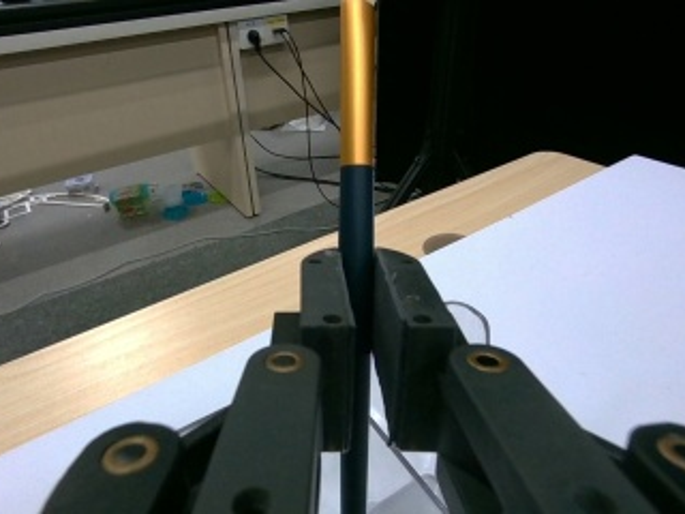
Measured from the camera, the surface at [382, 273] is 3.9 inches away.
In the real scene, the surface at [382, 273] and the surface at [264, 48] are separated by 60.7 inches, point to point.
Between the surface at [401, 245] and the surface at [335, 281], the one that lies farther from the camera is the surface at [401, 245].
Between the surface at [58, 452] and the surface at [264, 48], the greater distance from the camera belongs to the surface at [264, 48].
In the real scene, the surface at [86, 148] and the surface at [401, 245] are separated by 50.3 inches, point to point.
